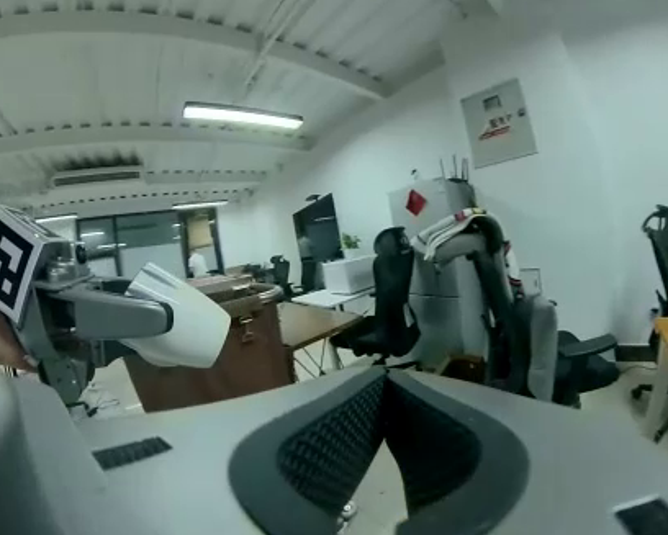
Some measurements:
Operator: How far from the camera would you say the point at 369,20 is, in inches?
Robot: 55.1 inches
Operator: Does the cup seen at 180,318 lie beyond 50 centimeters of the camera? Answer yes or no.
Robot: No
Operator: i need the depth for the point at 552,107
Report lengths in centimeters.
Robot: 98.2 centimeters
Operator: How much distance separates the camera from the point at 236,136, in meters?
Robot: 3.087 meters
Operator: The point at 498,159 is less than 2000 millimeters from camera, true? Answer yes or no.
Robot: Yes
